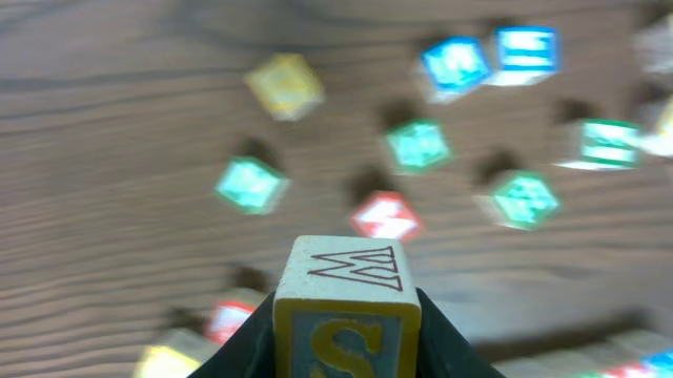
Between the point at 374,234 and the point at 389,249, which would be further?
the point at 374,234

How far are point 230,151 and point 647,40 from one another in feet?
1.068

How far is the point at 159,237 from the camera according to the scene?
25.6cm

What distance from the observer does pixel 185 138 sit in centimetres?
25.6

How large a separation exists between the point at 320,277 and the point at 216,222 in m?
0.199

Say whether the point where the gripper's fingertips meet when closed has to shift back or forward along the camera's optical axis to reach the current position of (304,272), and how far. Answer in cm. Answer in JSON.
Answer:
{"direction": "back", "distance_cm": 1.7}

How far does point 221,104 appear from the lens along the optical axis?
0.256m

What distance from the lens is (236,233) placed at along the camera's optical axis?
255 mm

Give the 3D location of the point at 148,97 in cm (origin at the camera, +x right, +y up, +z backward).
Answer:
(-14.4, 7.0, -25.6)

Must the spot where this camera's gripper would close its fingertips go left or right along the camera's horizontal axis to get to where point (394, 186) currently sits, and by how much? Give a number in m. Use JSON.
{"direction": "right", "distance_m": 0.043}

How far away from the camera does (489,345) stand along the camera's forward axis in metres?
0.255

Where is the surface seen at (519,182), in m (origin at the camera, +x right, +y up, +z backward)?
(0.120, 0.005, -0.226)

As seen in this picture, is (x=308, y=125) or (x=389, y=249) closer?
(x=389, y=249)

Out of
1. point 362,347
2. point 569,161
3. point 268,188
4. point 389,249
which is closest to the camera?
point 362,347

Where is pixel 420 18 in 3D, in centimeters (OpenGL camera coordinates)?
(6.1, 13.0, -25.7)

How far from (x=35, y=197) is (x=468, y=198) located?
327 mm

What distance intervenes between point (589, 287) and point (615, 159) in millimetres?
99

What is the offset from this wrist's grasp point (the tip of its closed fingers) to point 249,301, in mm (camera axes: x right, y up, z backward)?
(-58, -41, -132)

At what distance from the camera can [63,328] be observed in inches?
10.03

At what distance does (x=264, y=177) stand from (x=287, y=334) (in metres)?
0.163

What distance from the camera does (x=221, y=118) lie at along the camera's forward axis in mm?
256

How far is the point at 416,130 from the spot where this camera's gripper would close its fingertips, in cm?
15.9

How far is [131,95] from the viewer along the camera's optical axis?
0.842ft

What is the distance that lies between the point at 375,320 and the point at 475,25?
259 mm

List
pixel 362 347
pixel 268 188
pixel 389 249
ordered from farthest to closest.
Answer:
pixel 268 188
pixel 389 249
pixel 362 347

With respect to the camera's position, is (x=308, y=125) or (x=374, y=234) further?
(x=308, y=125)

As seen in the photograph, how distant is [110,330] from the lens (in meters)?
0.255
